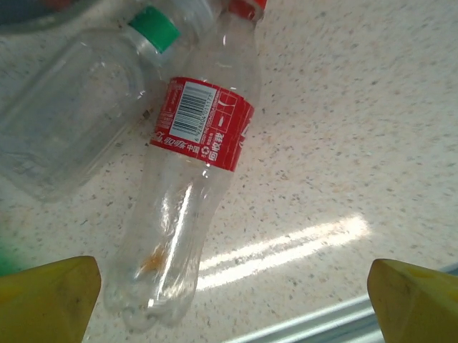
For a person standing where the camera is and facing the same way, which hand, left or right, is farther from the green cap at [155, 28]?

right

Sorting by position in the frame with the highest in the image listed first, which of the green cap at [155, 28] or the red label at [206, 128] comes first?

the green cap

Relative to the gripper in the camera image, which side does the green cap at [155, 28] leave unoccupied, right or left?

right

